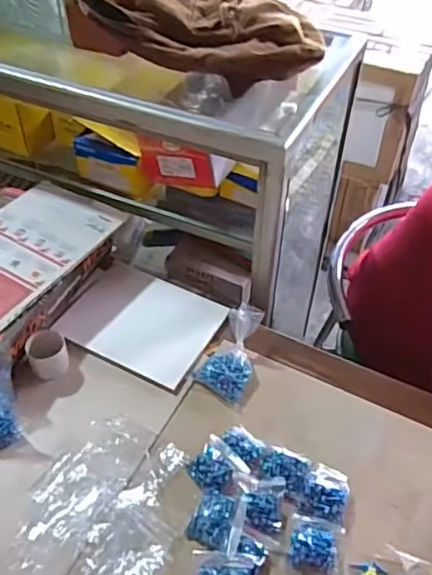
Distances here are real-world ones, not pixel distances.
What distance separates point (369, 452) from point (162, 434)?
305 mm

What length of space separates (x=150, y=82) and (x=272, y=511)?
81.0 cm

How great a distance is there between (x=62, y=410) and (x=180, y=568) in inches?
11.77

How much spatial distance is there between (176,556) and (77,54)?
887 millimetres

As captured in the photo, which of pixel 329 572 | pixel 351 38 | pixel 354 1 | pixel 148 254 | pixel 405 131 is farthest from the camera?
pixel 354 1

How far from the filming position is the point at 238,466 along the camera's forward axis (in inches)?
32.38

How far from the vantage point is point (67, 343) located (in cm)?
95.8

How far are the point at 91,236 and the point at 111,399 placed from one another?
0.945ft

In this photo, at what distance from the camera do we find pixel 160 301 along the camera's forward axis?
104.1cm

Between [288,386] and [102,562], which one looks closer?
[102,562]

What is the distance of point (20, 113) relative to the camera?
1178 millimetres

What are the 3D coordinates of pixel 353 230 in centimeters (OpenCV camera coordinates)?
(29.1, -12.1, 121.8)

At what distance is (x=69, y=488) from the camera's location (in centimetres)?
81.0

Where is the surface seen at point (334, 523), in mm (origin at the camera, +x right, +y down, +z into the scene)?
(158, 316, 776)

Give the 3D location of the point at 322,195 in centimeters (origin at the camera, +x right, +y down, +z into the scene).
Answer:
(25.0, -21.7, 134.9)

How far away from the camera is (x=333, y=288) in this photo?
3.805 ft

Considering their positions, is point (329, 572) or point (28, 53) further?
point (28, 53)

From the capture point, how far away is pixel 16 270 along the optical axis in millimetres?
951

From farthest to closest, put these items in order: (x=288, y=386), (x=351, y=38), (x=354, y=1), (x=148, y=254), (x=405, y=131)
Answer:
(x=354, y=1) → (x=405, y=131) → (x=148, y=254) → (x=351, y=38) → (x=288, y=386)

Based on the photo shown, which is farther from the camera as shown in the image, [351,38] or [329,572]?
[351,38]

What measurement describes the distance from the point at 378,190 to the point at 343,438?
135.3cm

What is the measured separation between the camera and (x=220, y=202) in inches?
45.06

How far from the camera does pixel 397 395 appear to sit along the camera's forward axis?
0.969 metres
